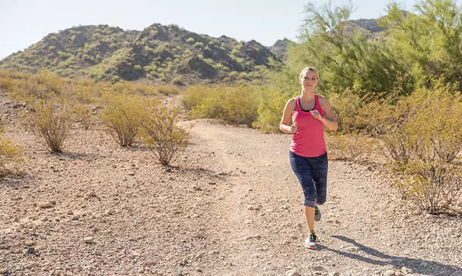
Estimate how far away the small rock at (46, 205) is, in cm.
507.0
